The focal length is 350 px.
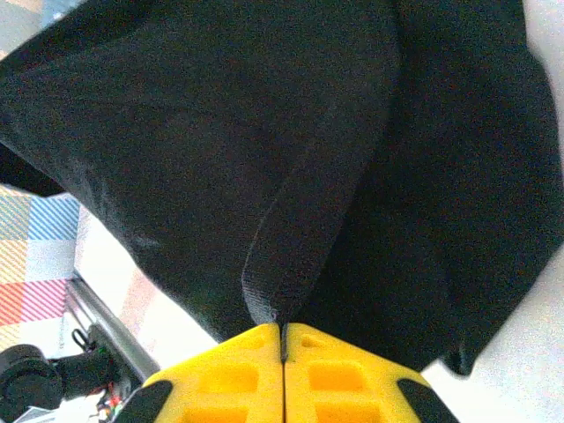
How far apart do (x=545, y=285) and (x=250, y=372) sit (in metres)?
0.144

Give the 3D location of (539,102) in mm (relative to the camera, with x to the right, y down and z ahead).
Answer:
(112, -47, 147)

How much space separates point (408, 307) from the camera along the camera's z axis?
164 millimetres

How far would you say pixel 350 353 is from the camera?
72mm

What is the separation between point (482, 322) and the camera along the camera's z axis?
15.9 centimetres

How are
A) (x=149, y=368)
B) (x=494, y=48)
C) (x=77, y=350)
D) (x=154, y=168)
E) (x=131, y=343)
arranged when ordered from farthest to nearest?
(x=77, y=350) > (x=131, y=343) > (x=149, y=368) > (x=154, y=168) > (x=494, y=48)

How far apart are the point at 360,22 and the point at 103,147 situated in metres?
0.170

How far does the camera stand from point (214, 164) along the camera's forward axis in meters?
0.199

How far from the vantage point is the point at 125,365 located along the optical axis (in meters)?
0.473

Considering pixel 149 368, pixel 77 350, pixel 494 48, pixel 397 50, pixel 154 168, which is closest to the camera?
pixel 494 48

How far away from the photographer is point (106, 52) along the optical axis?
0.238m

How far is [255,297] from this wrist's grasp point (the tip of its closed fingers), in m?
0.035

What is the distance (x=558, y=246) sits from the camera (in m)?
0.144

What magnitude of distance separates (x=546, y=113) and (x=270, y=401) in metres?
0.163

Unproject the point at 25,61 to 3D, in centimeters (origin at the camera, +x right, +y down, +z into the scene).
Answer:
(-19.0, -11.4, 25.8)

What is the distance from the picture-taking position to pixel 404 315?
0.164 m

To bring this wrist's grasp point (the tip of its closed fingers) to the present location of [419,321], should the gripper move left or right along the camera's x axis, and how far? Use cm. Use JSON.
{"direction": "right", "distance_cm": 6.5}

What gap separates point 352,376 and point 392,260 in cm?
11.1

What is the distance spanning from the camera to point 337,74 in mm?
191

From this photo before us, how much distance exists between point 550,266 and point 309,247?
0.106 meters

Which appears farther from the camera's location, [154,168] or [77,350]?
[77,350]

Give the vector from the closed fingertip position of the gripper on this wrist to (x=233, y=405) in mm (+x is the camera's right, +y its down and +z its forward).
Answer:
(-9, -3, -35)

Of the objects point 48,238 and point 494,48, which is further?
point 48,238

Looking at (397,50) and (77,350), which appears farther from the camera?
(77,350)

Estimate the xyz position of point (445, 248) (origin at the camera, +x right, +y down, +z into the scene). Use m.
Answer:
(0.081, 0.017, 0.166)

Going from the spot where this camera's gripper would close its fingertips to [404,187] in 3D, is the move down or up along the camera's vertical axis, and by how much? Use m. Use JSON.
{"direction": "up", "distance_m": 0.048}

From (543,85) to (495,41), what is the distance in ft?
0.095
